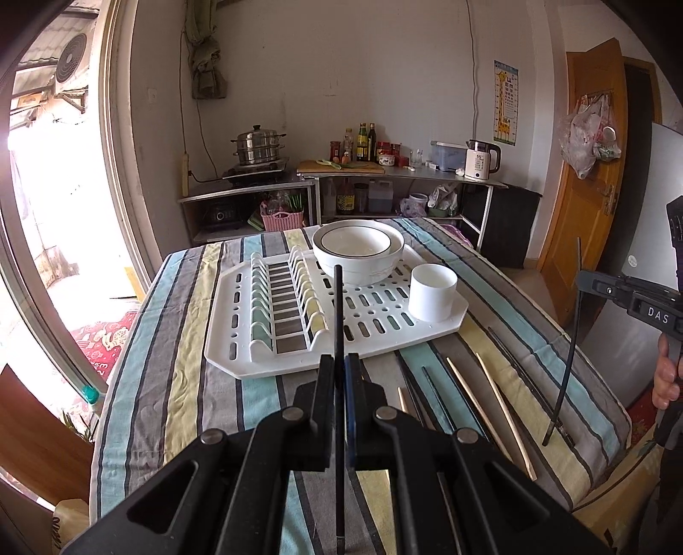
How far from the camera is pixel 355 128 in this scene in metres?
1.417

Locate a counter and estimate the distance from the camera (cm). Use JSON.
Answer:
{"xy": [384, 171], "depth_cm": 119.3}

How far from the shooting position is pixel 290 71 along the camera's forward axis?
1.166m

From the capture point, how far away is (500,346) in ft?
1.084

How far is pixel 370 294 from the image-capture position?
1.398 ft

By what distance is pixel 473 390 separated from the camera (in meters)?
0.276

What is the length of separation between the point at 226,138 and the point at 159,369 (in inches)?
63.40

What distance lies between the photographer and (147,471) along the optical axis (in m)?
0.179

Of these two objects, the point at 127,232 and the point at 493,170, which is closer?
the point at 127,232

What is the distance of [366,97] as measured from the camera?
1.299 metres

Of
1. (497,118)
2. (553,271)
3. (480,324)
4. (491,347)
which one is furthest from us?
(553,271)

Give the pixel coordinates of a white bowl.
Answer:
(359, 252)

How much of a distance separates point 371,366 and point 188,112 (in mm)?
1585

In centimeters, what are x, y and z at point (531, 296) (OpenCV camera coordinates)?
(142.4, 1.9, 154.3)

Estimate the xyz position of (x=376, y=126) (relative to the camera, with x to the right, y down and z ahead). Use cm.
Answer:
(24.6, -106.1, 141.2)

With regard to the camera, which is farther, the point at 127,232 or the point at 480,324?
the point at 127,232

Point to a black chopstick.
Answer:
(338, 308)

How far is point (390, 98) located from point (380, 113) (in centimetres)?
12.9

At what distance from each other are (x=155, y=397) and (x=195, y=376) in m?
0.067

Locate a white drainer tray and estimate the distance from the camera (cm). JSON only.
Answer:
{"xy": [239, 363], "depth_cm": 30.3}

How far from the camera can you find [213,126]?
130.2cm

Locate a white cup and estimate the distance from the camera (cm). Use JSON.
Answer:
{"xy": [433, 293], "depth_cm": 33.2}
